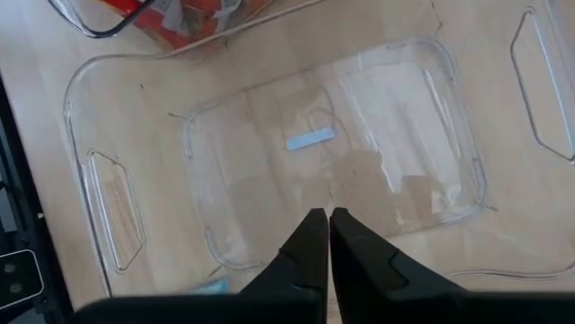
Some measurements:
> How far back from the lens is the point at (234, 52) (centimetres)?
29.0 cm.
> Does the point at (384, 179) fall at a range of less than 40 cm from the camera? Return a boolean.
true
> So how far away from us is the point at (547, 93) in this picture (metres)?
It's about 0.234 m away.
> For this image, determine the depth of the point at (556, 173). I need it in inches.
Around 9.1 in.
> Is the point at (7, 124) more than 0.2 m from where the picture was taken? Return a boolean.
true
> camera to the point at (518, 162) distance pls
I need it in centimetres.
Estimated at 23.8 cm.
